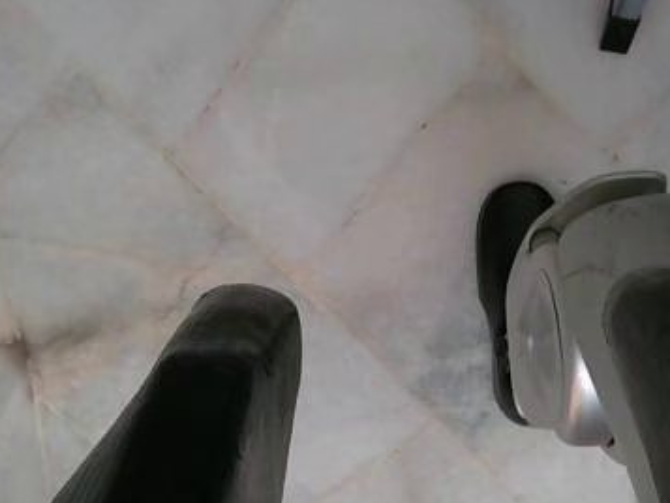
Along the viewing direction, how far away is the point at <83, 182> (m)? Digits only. 0.645
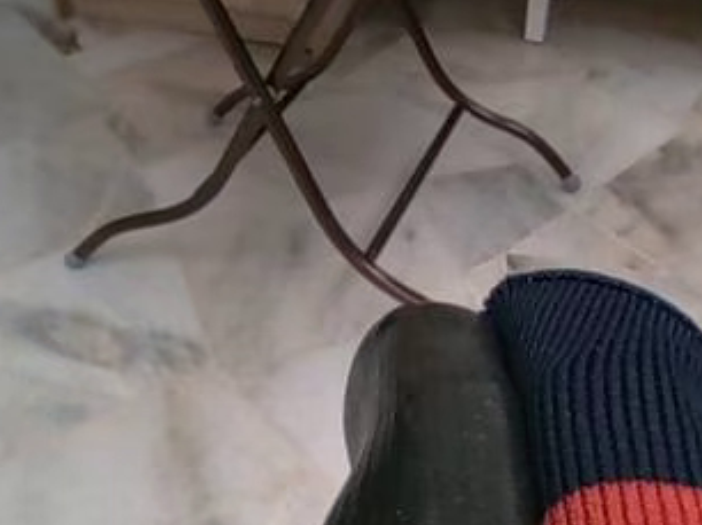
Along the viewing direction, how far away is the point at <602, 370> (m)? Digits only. 0.073
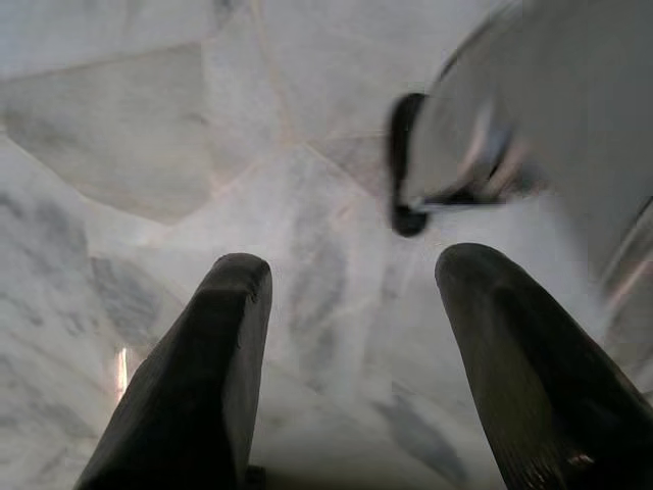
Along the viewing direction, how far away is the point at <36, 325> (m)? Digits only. 0.745
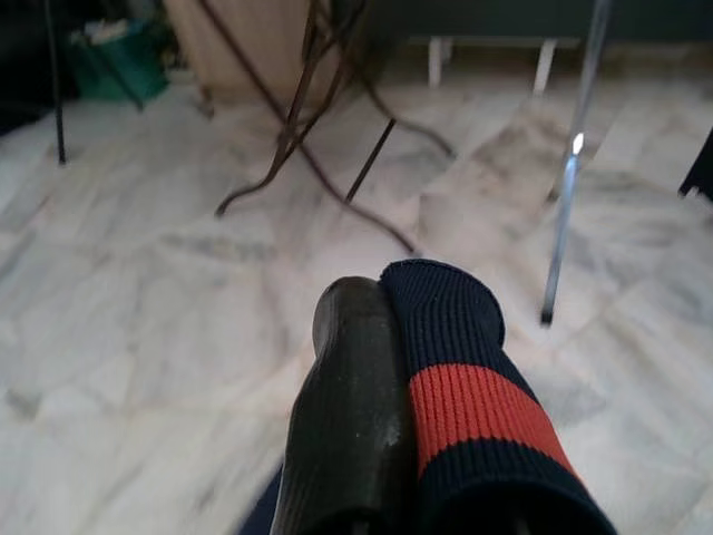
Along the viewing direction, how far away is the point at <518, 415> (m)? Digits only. 0.075
